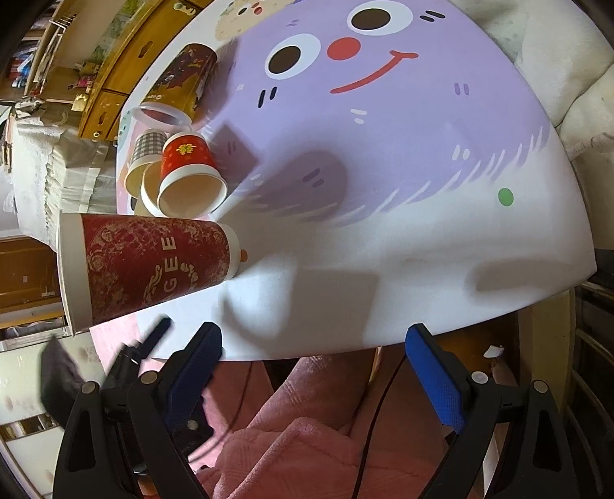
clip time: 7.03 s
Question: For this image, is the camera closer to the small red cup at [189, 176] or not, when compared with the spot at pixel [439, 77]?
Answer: no

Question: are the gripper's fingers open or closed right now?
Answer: they're open, with a wide gap between them.

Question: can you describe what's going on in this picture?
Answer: a gripper with black and blue fingers is reaching toward a table covered with a cartoon print, mostly a purple face on white. several cups are grouped near the left side of the table, and there's pink fabric below it. wooden furniture and other household stuff fill the background.

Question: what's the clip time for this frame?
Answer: the clip time is 7.03 s.

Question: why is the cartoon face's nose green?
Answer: it isn't, the nose is red.

